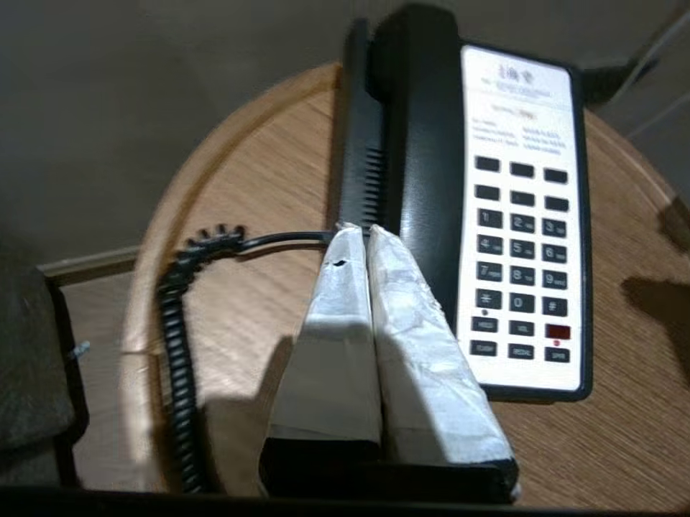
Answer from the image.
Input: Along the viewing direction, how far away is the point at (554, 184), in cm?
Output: 28.1cm
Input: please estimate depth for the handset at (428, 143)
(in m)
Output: 0.227m
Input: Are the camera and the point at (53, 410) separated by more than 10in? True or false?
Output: true
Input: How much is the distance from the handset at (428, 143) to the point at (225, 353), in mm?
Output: 156mm
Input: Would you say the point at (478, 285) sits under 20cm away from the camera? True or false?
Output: false
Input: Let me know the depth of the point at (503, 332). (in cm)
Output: 25.9cm
